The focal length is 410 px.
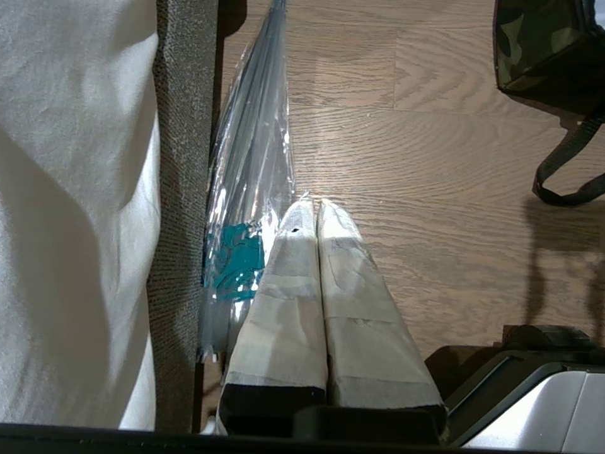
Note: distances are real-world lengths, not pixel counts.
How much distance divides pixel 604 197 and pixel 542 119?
146 mm

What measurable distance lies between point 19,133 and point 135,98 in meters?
0.088

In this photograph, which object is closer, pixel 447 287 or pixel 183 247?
pixel 183 247

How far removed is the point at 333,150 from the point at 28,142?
0.498 metres

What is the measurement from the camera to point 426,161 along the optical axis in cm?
63.1

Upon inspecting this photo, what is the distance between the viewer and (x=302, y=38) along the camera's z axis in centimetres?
63.9

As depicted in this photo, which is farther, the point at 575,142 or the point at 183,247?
the point at 575,142

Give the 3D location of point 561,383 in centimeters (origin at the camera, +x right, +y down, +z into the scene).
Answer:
(24.5, 14.9, 40.1)

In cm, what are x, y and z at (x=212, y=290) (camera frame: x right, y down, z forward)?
(-11.3, 8.0, 50.7)

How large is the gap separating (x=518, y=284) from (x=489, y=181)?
158 mm

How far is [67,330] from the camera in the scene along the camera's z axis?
0.175 meters

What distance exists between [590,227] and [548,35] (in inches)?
11.30

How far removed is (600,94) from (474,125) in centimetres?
15.5

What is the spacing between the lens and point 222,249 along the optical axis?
52.0 centimetres

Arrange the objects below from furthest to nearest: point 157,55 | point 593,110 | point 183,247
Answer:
point 593,110
point 183,247
point 157,55

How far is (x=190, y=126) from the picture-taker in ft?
1.267

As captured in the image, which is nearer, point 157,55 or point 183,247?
point 157,55

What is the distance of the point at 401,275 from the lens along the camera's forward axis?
2.027ft

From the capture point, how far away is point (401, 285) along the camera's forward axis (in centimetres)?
61.7

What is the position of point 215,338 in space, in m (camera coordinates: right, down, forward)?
(-0.109, 0.139, 0.504)

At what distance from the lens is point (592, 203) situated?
63.5 centimetres

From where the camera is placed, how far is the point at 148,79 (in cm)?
25.9

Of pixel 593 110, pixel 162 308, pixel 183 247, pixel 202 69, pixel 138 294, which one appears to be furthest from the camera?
pixel 593 110
